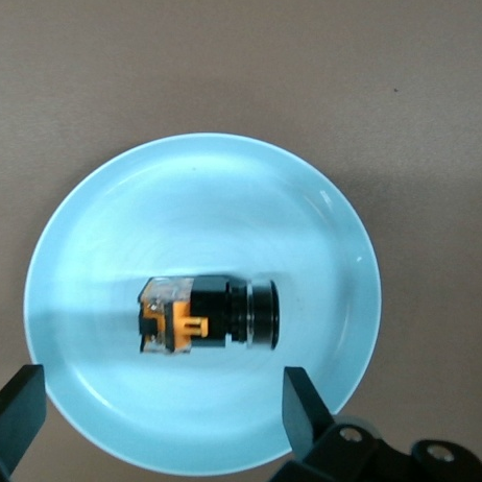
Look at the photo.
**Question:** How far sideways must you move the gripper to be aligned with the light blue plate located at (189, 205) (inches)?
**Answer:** 0.4 right

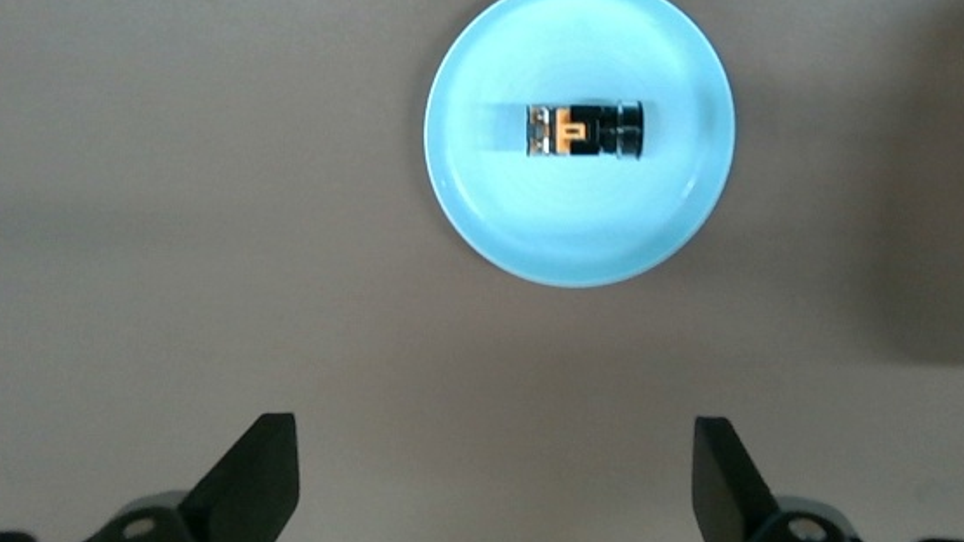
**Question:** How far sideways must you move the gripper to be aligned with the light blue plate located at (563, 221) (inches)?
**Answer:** 1.0 right

